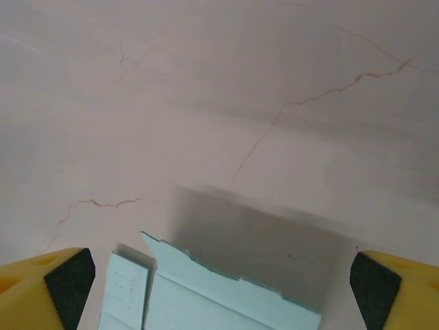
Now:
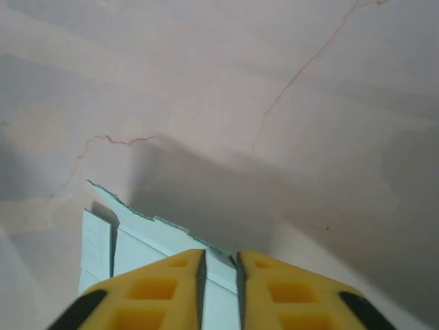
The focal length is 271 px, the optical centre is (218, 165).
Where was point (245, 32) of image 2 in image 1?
[210, 117]
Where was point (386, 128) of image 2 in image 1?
[315, 183]
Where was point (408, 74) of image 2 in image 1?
[322, 148]
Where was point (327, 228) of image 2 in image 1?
[288, 254]
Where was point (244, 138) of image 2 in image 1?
[219, 195]
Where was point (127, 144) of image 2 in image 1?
[113, 205]
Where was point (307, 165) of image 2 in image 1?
[268, 211]
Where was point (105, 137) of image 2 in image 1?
[90, 201]
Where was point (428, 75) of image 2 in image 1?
[332, 149]
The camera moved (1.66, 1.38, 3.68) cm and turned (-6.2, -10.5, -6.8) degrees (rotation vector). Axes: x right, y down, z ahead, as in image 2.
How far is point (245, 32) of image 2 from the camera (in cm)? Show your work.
Same point in image 1: (210, 117)
Lens distortion: small
Corrected for the turn = (210, 117) rotated by (6.2, 10.5, 6.8) degrees = (268, 88)
Disparity in y = 88 - 32 = 56 px
Pixels from centre = 88 - 165 = -77 px
Depth = (focal length × move down - pixels from centre × move ahead) / disparity = (271 × 1.38 - (-77) × 3.68) / 56 = (373.98 - (-283.36)) / 56 = 657.34 / 56 = 11.7 cm
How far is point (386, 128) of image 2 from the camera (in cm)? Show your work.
Same point in image 1: (315, 183)
Lens distortion: small
Corrected for the turn = (315, 183) rotated by (6.2, 10.5, 6.8) degrees = (374, 169)
Disparity in y = 169 - 128 = 41 px
Pixels from centre = 169 - 165 = 4 px
Depth = (focal length × move down - pixels from centre × move ahead) / disparity = (271 × 1.38 - 4 × 3.68) / 41 = (373.98 - 14.72) / 41 = 359.26 / 41 = 8.8 cm
